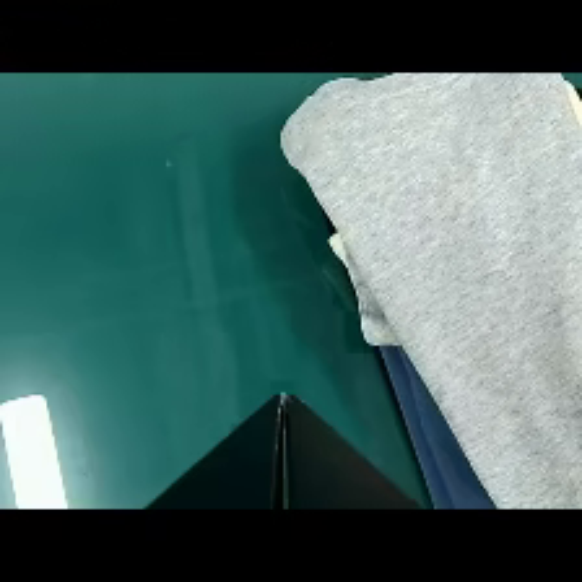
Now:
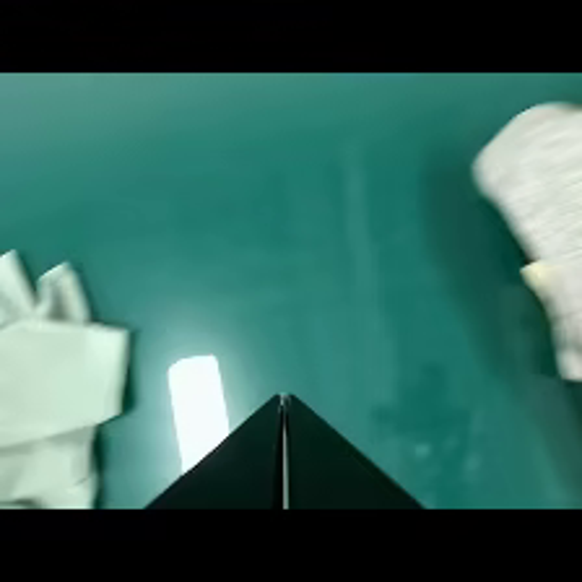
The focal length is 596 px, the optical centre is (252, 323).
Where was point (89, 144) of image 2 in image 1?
out of view
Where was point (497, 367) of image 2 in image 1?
[312, 340]
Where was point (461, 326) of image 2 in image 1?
[277, 301]
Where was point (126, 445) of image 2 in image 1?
out of view
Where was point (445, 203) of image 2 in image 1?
[258, 183]
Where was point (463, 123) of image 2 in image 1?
[272, 106]
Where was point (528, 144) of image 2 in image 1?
[324, 117]
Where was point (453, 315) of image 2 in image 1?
[269, 292]
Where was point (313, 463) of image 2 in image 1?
on the gripper
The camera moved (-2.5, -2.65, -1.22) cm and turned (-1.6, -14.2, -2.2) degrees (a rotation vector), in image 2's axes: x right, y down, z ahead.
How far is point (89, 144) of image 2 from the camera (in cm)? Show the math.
Match in image 1: out of view, so can't triangulate
Depth ≈ 48.8 cm
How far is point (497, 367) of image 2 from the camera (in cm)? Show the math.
Match in image 1: (312, 340)
Lens distortion: small
Corrected for the turn = (312, 340) rotated by (1.6, 14.2, 2.2) degrees = (468, 329)
Disparity in y = 329 − 367 = -38 px
Pixels from centre = 329 − 323 = 6 px
Depth = (focal length × move down − pixels from centre × move ahead) / disparity = (596 × (-2.65) − 6 × (-1.22)) / (-38) = (-1579.4 − (-7.32)) / (-38) = -1572.08 / (-38) = 41.4 cm
